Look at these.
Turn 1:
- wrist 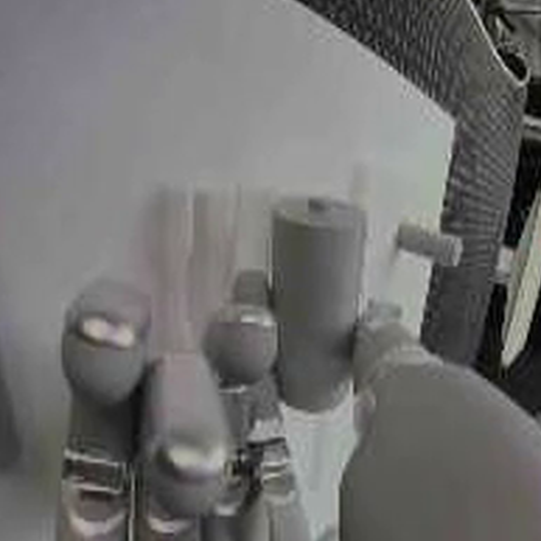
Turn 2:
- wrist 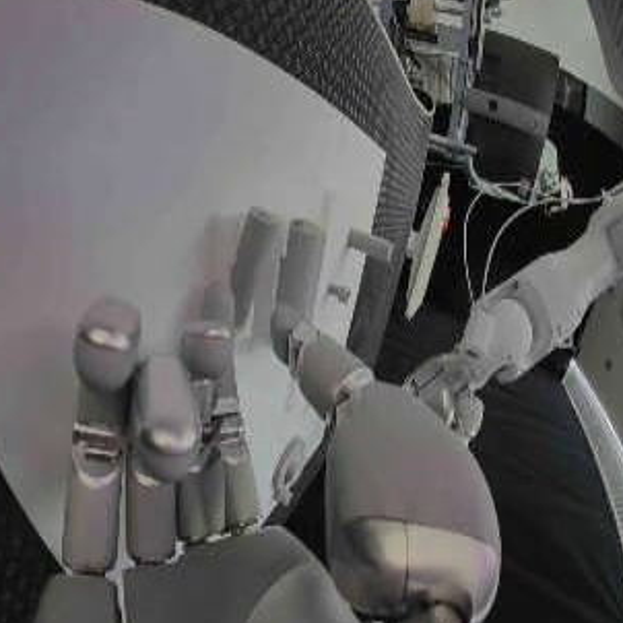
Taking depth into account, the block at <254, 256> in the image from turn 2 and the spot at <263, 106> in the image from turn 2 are 6.3 centimeters apart.
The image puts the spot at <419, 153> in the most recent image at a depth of 54.0 centimeters.
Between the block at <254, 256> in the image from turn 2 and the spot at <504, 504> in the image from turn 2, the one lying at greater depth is the spot at <504, 504> in the image from turn 2.
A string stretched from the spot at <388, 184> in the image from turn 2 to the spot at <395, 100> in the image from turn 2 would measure 9.4 centimeters.
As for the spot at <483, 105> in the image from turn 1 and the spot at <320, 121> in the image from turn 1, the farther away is the spot at <483, 105> in the image from turn 1.
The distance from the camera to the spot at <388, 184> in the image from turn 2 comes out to 38.3 centimeters.
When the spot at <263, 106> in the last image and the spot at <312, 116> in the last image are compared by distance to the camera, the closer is the spot at <263, 106> in the last image.
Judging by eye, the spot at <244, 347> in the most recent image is 17.0 centimeters from the camera.
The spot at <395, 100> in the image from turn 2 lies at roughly 32.2 centimeters from the camera.
